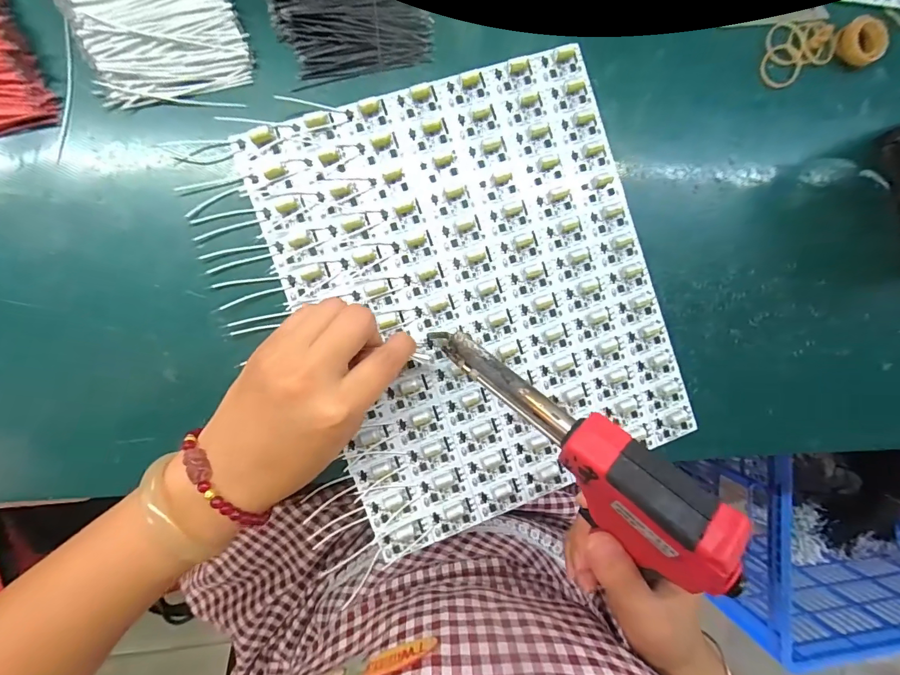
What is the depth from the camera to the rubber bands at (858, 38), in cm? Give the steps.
Edges: (835, 43), (889, 43)
True span across the line of sight: about 4.1 cm
Span in pixels = 889 - 835 = 54 px
Focal length: about 420 px
Distance from the camera = focal length * true span / span in pixels = 420 * 4.1 / 54 = 31.9 cm
